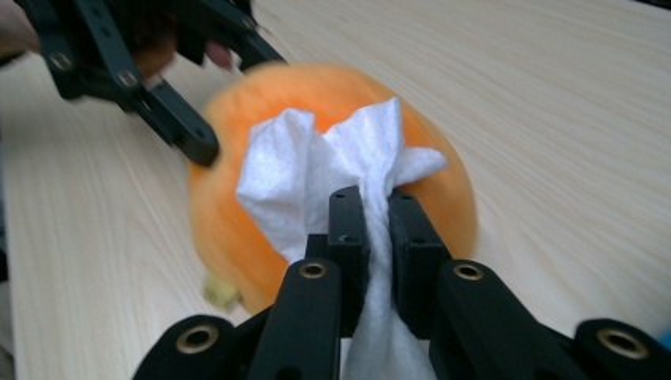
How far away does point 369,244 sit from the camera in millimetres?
89

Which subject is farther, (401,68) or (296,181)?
(401,68)

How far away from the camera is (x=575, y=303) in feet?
0.557

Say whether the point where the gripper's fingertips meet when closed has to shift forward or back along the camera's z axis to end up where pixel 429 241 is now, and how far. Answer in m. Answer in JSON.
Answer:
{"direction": "back", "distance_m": 0.037}

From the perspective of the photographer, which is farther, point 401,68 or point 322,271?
point 401,68

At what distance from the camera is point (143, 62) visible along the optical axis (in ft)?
0.641

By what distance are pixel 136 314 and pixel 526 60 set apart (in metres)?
0.359

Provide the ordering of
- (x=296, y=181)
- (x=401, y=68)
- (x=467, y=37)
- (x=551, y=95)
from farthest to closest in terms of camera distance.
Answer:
(x=467, y=37)
(x=401, y=68)
(x=551, y=95)
(x=296, y=181)

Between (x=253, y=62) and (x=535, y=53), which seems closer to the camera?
(x=253, y=62)

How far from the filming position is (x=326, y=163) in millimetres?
107

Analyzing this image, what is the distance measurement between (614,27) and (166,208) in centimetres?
43.9

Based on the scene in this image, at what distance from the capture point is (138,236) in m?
0.215

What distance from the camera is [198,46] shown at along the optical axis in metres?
0.201

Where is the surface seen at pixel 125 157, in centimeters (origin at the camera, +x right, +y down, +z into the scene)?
(-16.2, -2.5, 26.5)

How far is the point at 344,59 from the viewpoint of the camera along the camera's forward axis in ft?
1.102

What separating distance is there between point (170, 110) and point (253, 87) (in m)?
0.035

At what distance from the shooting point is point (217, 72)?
33.9cm

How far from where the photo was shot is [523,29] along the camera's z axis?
350 millimetres

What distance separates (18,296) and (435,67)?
0.345 metres

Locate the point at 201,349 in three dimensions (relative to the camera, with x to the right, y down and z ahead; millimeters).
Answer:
(-20, 24, 52)

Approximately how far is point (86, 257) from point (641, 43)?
48.2 centimetres

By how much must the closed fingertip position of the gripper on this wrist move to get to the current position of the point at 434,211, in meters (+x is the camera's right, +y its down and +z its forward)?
(0.027, 0.001, 0.013)

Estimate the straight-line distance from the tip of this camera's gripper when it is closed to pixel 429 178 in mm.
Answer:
31

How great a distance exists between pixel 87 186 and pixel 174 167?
6.3 centimetres

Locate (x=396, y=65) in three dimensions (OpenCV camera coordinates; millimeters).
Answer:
(57, -116, 322)

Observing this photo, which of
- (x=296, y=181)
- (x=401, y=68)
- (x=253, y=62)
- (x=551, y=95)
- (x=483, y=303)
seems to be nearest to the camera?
(x=483, y=303)

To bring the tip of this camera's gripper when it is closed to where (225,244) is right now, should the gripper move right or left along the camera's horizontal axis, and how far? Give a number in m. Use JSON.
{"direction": "left", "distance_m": 0.048}
